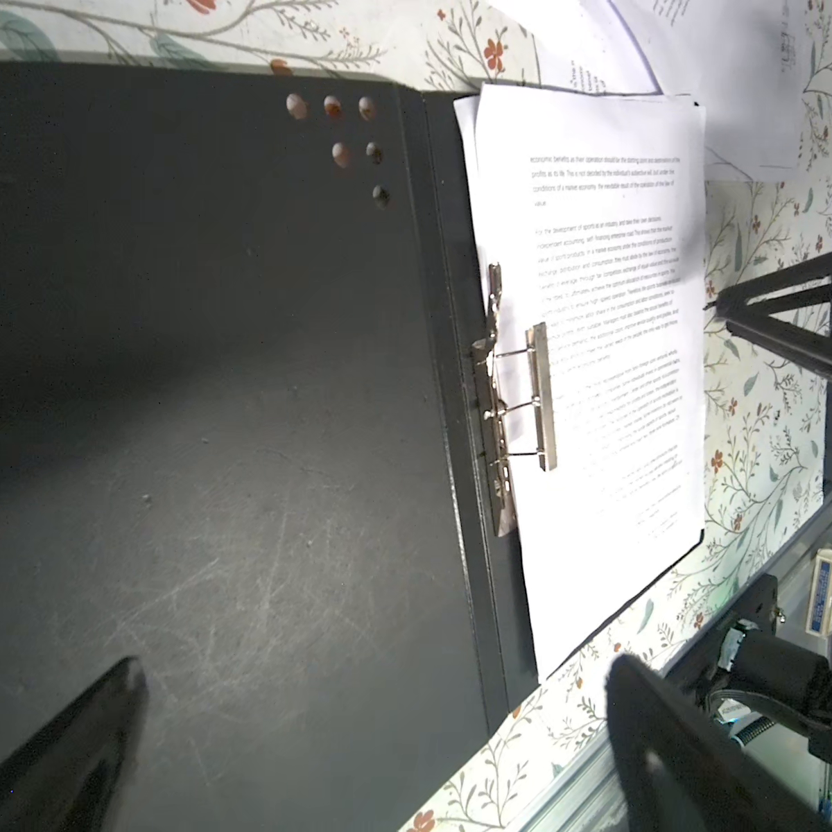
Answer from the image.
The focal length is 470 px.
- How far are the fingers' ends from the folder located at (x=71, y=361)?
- The folder located at (x=71, y=361) lies roughly 12.0 cm from the fingertips.
